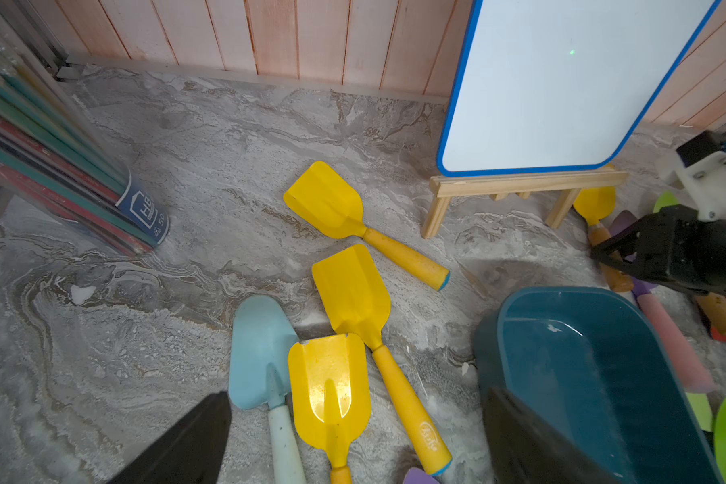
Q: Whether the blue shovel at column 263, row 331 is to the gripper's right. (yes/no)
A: no
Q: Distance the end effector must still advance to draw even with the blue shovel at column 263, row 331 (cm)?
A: 13.1cm
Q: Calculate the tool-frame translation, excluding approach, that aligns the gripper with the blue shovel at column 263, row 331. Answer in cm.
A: 8.8cm to the left / 9.2cm down
